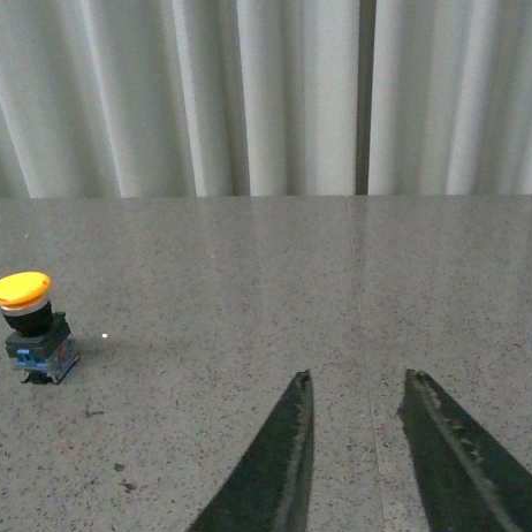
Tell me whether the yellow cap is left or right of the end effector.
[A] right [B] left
[B] left
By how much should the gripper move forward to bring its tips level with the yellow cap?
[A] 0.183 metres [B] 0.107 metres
[A] 0.183 metres
